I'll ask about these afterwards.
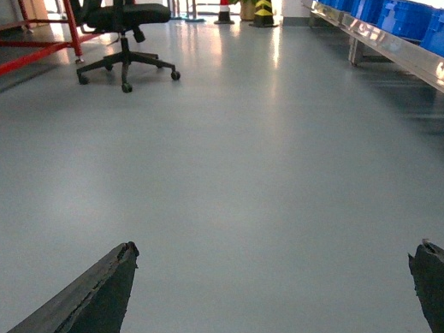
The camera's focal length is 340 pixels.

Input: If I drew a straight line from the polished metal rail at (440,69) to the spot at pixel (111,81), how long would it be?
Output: 6 feet.
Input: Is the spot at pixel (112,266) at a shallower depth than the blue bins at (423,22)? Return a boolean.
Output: True
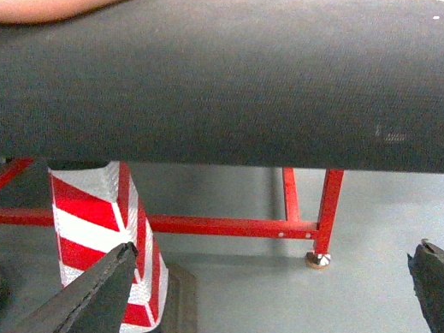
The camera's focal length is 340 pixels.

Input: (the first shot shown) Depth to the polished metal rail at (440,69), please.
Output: 4 feet.
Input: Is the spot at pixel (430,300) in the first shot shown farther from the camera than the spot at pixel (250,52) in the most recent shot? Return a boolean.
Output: False
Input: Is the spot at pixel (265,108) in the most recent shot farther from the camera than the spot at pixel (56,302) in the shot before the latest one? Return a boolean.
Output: True
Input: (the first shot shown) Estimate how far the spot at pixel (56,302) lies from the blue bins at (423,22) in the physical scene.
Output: 6 feet.
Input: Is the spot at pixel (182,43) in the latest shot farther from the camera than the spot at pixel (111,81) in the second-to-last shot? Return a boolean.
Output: False
